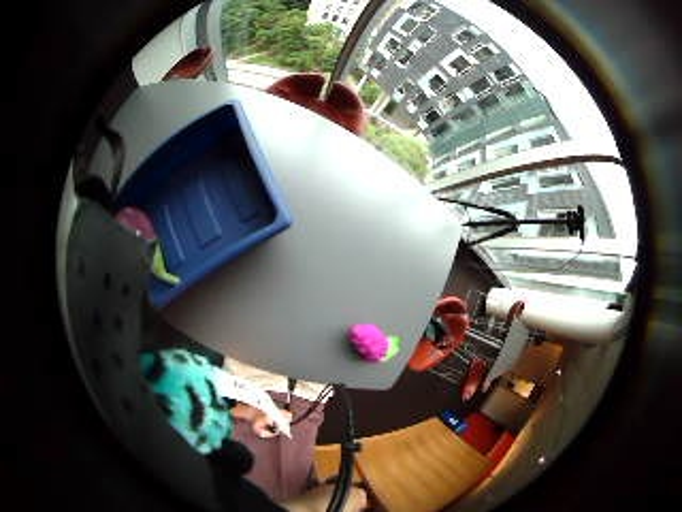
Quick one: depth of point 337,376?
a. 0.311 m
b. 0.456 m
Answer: a. 0.311 m
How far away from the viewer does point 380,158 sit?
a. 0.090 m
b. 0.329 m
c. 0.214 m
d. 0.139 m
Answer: b. 0.329 m
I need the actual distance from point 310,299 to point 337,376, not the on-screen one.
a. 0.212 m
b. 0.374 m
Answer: a. 0.212 m
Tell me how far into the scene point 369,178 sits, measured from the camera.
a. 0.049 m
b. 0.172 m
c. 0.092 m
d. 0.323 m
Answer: d. 0.323 m
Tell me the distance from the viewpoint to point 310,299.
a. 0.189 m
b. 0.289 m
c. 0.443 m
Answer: b. 0.289 m
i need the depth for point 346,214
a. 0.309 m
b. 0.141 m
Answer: a. 0.309 m
